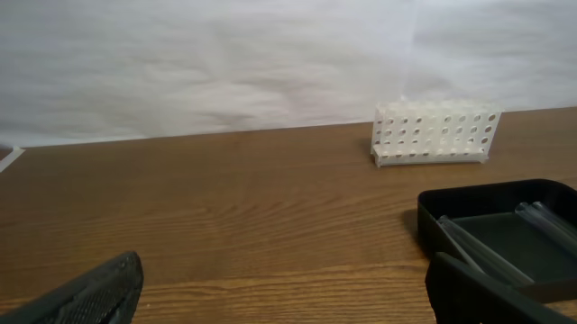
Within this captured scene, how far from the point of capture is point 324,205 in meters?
0.402

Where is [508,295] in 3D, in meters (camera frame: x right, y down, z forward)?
(0.054, 0.032, 0.069)

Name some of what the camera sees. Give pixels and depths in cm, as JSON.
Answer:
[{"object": "tray", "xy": [491, 191], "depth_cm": 34.8}]

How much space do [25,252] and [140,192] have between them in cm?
15.1

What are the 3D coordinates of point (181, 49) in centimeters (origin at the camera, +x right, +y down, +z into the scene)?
(-19.0, -21.3, 54.3)

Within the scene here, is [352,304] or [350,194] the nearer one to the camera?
[352,304]

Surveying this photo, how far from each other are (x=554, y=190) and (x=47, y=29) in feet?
2.647

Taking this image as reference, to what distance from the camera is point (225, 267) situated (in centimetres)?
31.9

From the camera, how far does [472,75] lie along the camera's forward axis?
1.976 ft

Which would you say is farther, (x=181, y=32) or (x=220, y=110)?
(x=220, y=110)

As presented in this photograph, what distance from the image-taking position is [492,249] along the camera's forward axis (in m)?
0.317

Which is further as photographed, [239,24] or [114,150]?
[114,150]

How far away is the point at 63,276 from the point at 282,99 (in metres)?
0.454

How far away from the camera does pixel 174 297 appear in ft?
0.952

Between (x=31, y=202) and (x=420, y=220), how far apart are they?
0.556 metres

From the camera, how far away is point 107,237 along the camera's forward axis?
0.372 metres

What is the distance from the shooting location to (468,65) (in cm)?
59.2

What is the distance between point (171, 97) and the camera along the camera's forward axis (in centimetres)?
58.9
